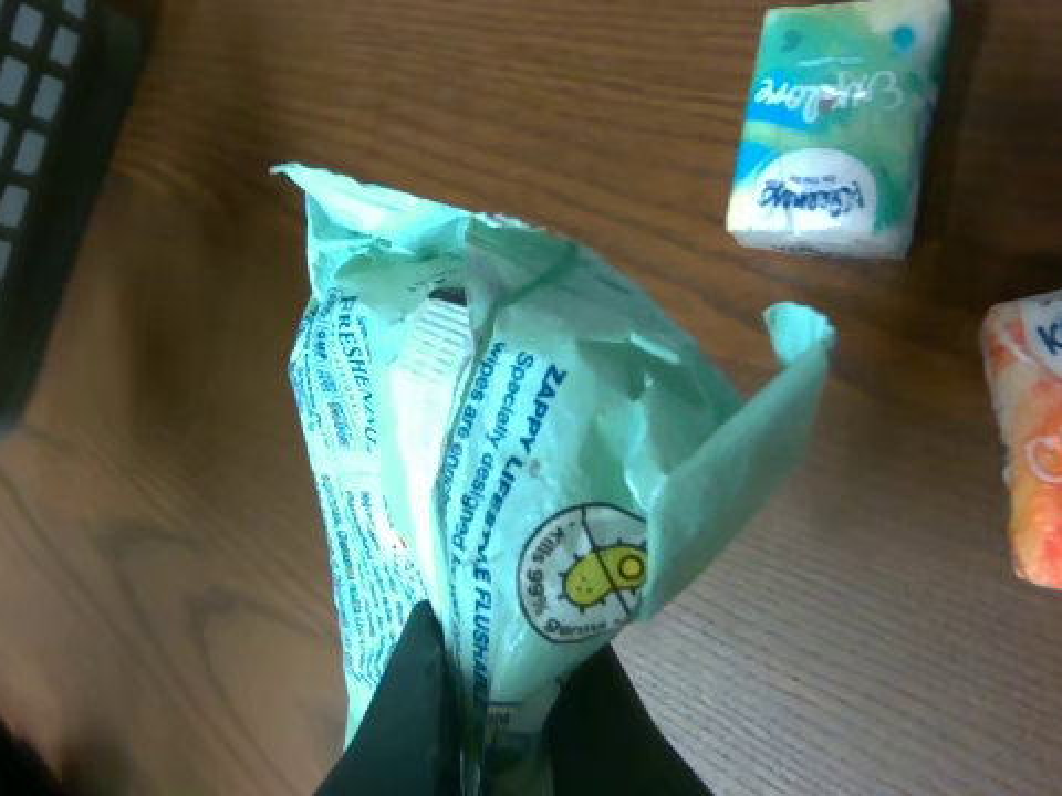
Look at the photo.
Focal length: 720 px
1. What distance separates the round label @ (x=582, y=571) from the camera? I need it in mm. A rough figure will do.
64
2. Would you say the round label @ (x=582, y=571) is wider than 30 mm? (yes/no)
No.
